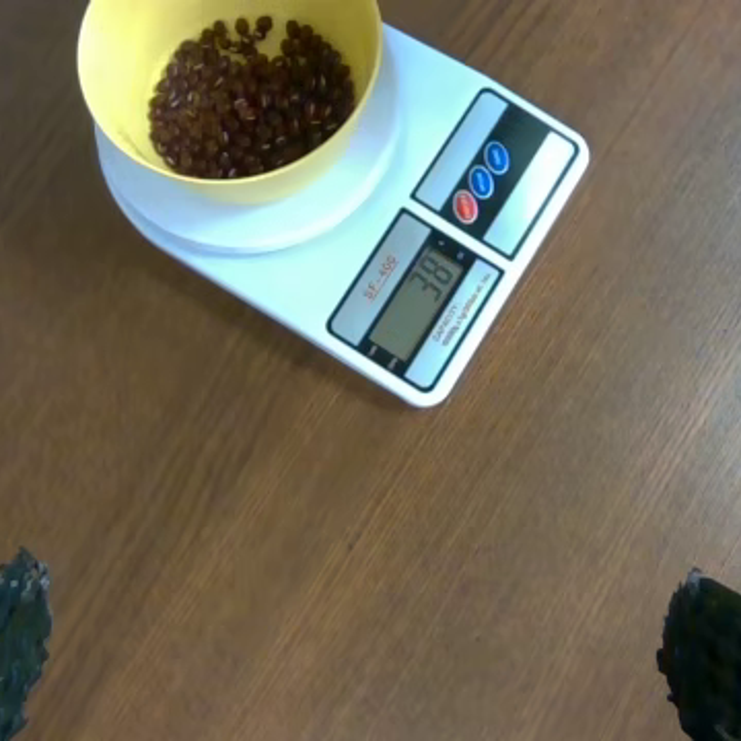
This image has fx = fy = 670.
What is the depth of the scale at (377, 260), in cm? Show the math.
Physical size ~ 15.2 cm
Edge pixels: (249, 302), (411, 40)
Size in pixels = sqrt((411 - 249)**2 + (302 - 40)**2) = 308 px
Depth = focal length * physical size / size in pixels = 670 * 15.2 / 308 = 33.1 cm
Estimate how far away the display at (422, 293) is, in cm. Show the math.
Physical size ~ 5.0 cm
Edge pixels: (387, 349), (446, 258)
Size in pixels = sqrt((446 - 387)**2 + (349 - 258)**2) = 108 px
Depth = focal length * physical size / size in pixels = 670 * 5.0 / 108 = 31.0 cm
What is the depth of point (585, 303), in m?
0.318
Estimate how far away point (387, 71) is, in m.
0.309
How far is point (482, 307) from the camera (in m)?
0.304
